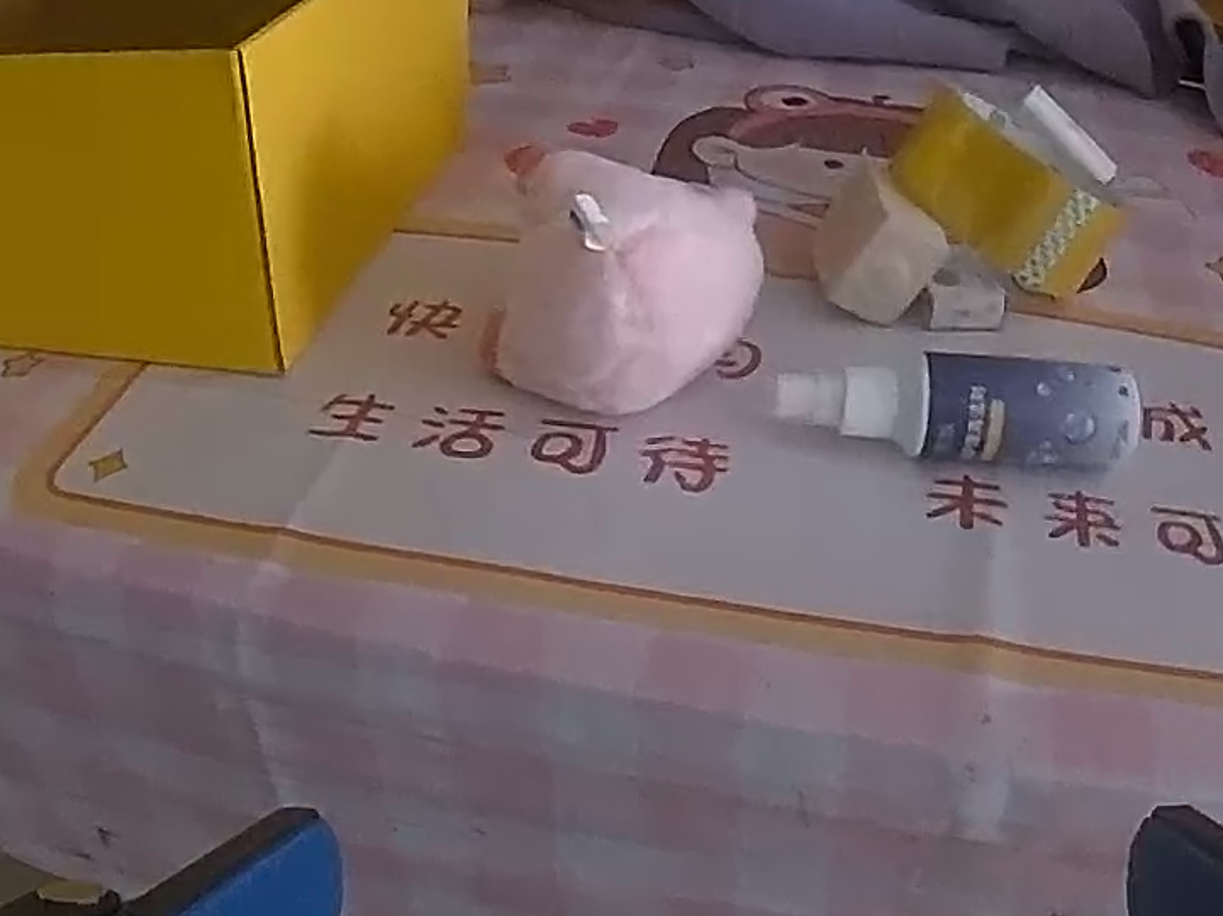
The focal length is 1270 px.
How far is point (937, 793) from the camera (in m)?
0.315
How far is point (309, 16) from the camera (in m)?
0.383
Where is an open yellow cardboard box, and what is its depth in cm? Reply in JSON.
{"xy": [122, 153], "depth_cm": 36.2}
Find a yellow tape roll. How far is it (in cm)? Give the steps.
Location: (1003, 185)
Opposite edges: (909, 131), (1094, 267)
Size in pixels = √((1094 - 909)² + (267 - 131)²) = 230 px
Actual size ≈ 8.8 cm
Distance = focal length × actual size / size in pixels = 1270 × 8.8 / 230 = 48.6 cm
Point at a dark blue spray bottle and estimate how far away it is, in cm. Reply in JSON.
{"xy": [977, 411], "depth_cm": 38.4}
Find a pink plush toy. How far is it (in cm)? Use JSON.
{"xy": [628, 294], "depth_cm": 36.8}
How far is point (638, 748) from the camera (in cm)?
32.5
